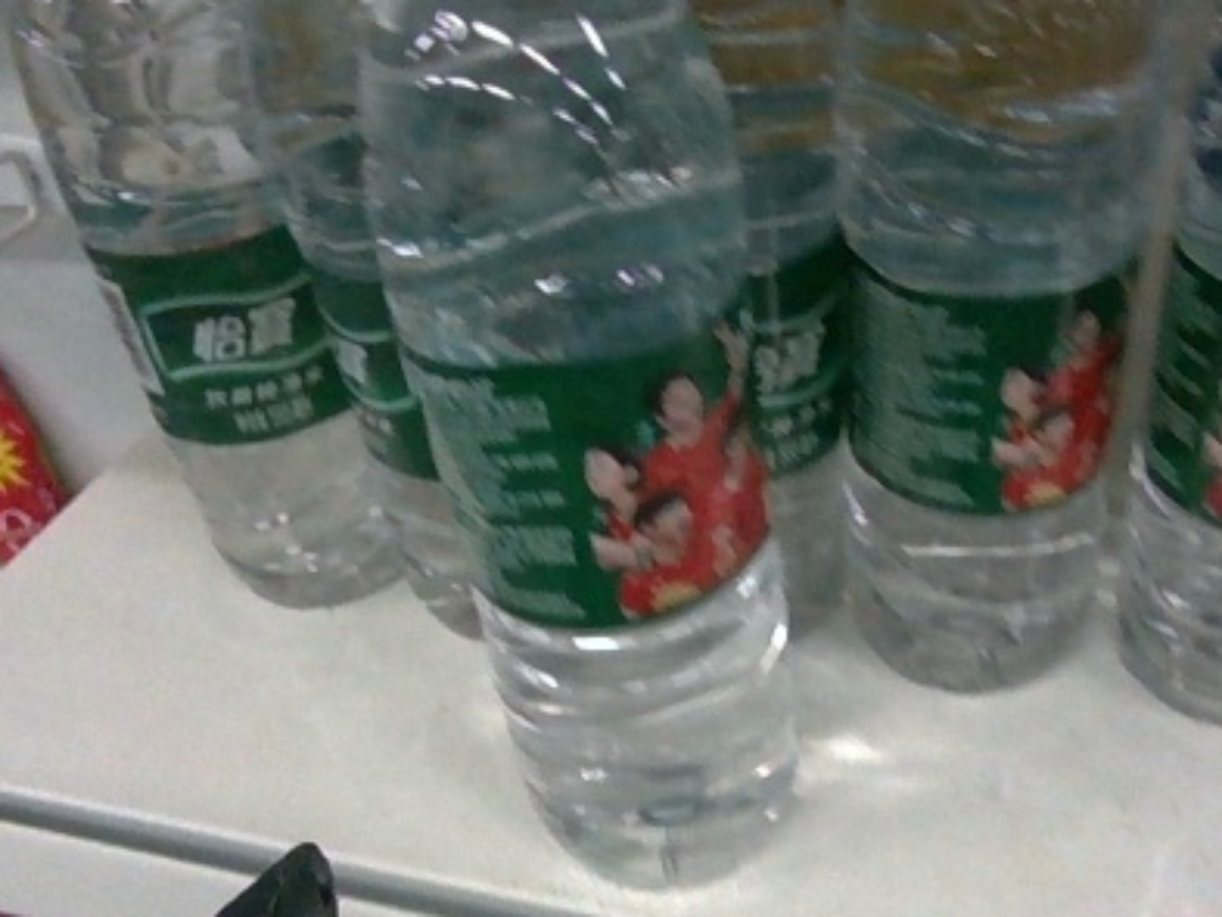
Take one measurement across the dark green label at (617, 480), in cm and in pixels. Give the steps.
Real span ≈ 5.5 cm
Edges: (451, 495), (764, 467)
Span in the image = √((764 - 451)² + (495 - 467)²) = 314 px
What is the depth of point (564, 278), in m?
0.18
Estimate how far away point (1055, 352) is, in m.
0.25
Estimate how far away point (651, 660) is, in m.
0.23
